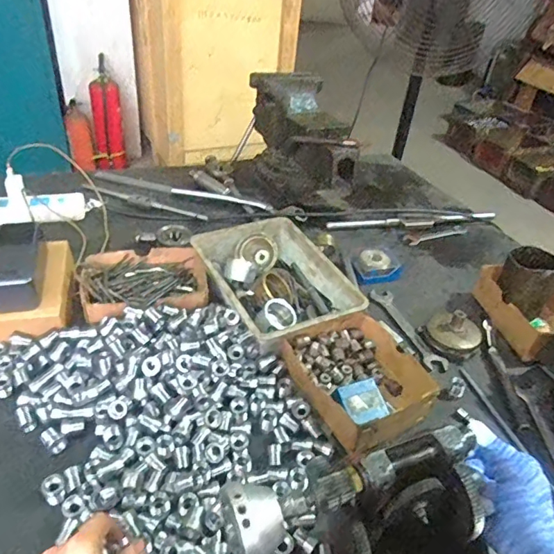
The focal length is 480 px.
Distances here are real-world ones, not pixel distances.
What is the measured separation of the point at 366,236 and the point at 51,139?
1.780m

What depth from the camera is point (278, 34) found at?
2.098 metres

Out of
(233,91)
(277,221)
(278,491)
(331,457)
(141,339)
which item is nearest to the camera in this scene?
(278,491)

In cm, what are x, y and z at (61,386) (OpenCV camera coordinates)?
(-25.4, 12.9, 56.8)

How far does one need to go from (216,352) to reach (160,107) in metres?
1.837

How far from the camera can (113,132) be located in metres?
2.293

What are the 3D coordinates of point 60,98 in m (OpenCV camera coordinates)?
(-0.965, -0.796, 2.141)

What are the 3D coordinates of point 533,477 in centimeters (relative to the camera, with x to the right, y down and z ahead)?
(22.7, 17.8, 42.7)

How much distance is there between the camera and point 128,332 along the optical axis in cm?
60.2

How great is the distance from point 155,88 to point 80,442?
196.0 cm

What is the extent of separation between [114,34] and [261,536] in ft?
7.571

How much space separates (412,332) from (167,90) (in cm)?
175.9

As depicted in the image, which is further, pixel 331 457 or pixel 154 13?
pixel 154 13

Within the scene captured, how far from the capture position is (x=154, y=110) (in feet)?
7.289

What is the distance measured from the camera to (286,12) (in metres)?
2.068

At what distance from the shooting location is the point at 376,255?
0.826 meters

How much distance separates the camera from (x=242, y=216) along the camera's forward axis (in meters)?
0.922

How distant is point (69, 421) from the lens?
53.6cm

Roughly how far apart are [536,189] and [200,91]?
1.814 metres

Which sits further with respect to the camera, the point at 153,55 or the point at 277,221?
the point at 153,55

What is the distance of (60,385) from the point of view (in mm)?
569

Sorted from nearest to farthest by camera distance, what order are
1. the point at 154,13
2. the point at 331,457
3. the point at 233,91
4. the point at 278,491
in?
the point at 278,491
the point at 331,457
the point at 154,13
the point at 233,91

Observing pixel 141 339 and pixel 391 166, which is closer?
pixel 141 339
